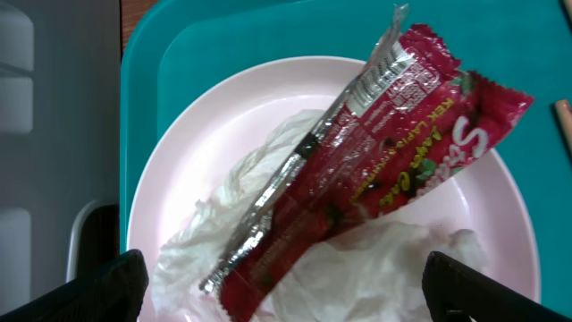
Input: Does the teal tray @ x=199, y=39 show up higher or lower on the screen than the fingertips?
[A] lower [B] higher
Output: [B]
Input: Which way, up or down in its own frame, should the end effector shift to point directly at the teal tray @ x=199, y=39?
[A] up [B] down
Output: [A]
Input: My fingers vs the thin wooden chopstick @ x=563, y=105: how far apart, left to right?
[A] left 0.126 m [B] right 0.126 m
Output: [B]
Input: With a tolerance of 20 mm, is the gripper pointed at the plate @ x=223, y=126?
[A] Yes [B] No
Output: [B]
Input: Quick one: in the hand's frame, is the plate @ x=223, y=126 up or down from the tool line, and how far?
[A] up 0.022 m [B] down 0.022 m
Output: [A]
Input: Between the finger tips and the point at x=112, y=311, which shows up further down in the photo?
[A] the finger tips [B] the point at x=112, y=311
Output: [B]
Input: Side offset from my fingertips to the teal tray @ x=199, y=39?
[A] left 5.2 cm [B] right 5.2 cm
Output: [A]
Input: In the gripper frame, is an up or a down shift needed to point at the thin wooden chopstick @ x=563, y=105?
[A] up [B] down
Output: [A]
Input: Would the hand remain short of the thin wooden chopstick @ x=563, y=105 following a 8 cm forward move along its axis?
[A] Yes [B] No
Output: [B]
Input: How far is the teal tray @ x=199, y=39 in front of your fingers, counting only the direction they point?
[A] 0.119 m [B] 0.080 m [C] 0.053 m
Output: [A]
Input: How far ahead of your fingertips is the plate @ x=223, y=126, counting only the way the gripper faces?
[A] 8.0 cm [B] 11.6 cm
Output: [A]
